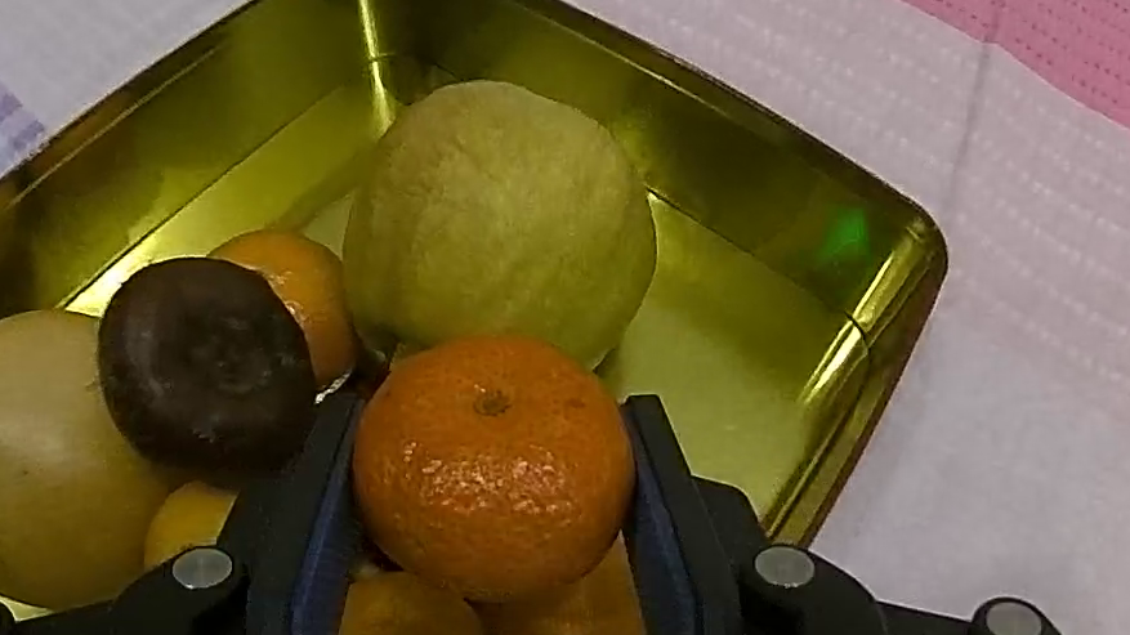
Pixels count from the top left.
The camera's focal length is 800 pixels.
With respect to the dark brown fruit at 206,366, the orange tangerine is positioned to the right in the frame.
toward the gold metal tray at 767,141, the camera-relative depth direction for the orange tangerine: farther
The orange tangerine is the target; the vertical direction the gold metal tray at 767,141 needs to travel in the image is down.
